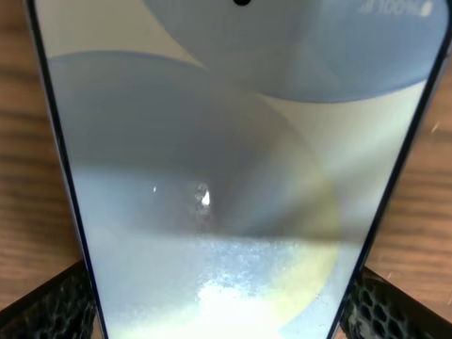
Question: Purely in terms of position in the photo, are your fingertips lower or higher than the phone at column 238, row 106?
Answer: Lower

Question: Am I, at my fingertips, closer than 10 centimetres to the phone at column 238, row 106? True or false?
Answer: True

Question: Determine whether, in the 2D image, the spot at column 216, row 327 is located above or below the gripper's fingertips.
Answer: Below

